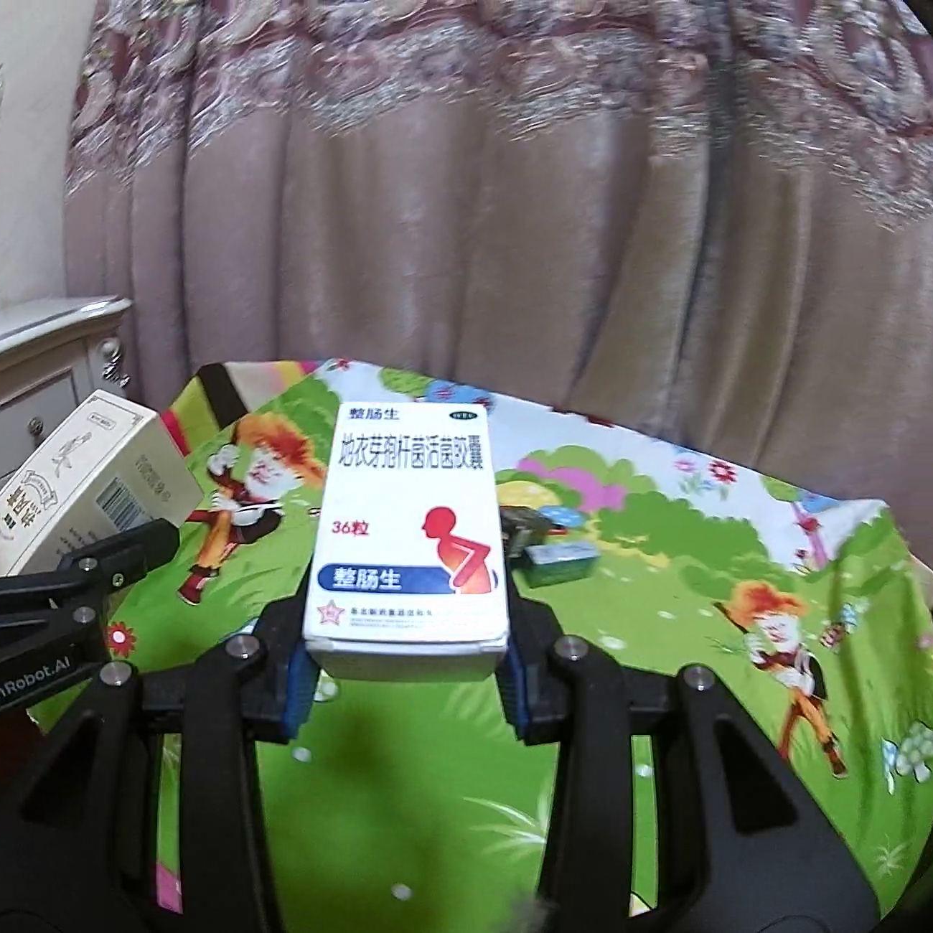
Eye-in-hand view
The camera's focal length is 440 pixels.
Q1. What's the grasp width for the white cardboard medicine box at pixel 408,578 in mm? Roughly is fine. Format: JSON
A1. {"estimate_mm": 40}

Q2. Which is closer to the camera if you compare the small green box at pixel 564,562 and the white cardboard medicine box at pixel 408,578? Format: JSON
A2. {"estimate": "white cardboard medicine box"}

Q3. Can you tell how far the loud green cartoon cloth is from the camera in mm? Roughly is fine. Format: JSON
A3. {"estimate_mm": 196}

